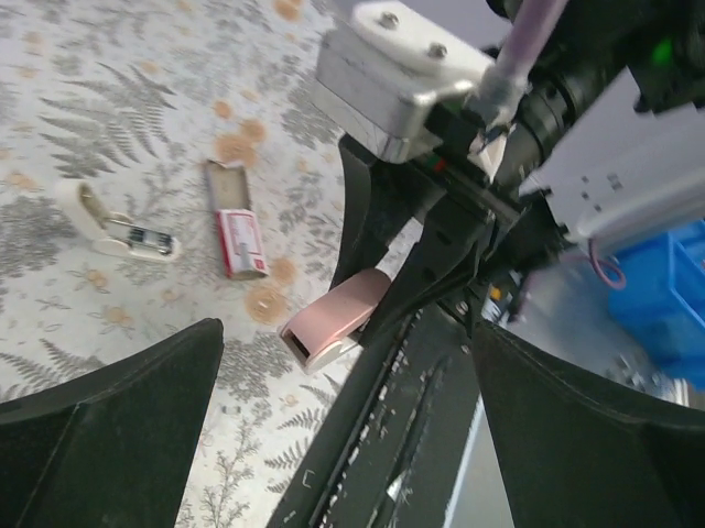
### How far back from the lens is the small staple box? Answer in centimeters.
43.1 centimetres

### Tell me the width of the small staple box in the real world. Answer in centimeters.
3.7 centimetres

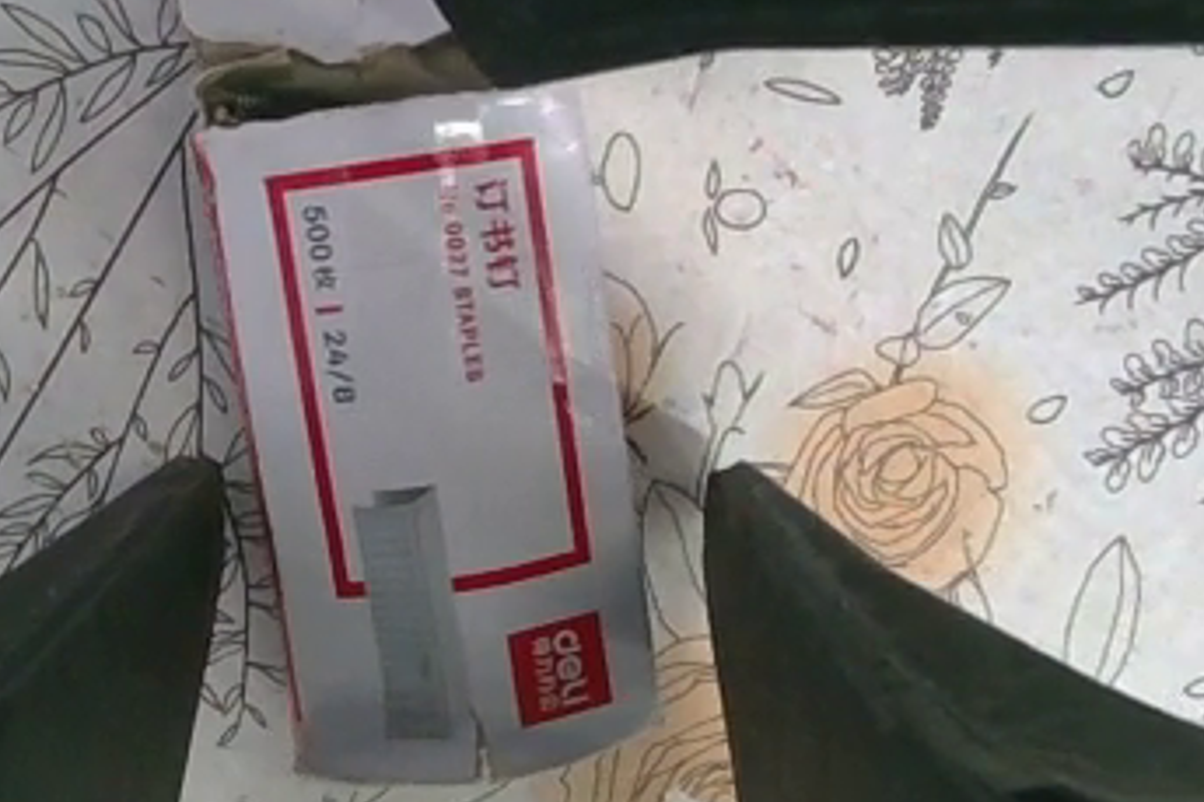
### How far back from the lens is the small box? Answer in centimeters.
13.0 centimetres

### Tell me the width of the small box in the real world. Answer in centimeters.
3.5 centimetres

